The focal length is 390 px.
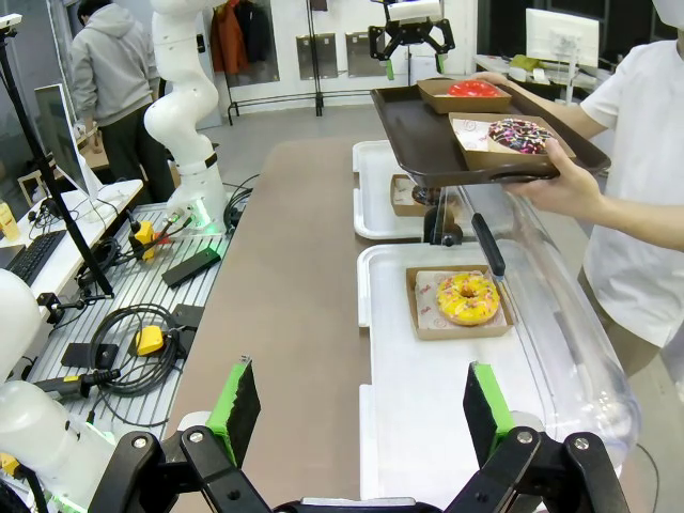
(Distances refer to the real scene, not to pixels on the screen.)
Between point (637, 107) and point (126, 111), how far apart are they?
1.88m

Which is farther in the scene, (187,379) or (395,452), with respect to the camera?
(187,379)

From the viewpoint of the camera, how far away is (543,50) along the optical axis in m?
2.11

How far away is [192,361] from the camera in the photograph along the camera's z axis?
0.53m

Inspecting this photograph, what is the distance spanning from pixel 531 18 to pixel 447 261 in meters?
2.36

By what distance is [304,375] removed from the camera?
1.642 feet

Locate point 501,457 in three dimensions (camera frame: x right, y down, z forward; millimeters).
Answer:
(40, 48, 84)

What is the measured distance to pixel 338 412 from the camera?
1.492ft

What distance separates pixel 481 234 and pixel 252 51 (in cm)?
425.4

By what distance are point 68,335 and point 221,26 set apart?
3.86 meters

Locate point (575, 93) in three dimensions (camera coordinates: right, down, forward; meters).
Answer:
(2.063, -1.534, 2.766)

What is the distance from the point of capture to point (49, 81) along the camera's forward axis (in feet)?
9.92

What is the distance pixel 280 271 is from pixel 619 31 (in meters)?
4.43

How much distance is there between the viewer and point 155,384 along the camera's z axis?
2.159ft

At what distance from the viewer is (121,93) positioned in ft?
4.70

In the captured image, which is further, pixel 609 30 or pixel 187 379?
pixel 609 30

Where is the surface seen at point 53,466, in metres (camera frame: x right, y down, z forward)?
(-0.388, 0.269, 0.361)

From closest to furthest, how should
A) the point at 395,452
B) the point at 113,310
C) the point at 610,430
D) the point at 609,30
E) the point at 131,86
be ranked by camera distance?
the point at 610,430 < the point at 395,452 < the point at 113,310 < the point at 131,86 < the point at 609,30

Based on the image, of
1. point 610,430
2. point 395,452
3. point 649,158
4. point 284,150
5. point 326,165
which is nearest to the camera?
point 610,430

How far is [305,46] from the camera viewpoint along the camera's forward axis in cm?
375.5

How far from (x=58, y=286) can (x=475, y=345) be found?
0.98 m

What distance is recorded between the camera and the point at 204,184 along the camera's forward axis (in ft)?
3.27

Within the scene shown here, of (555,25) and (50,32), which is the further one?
(50,32)
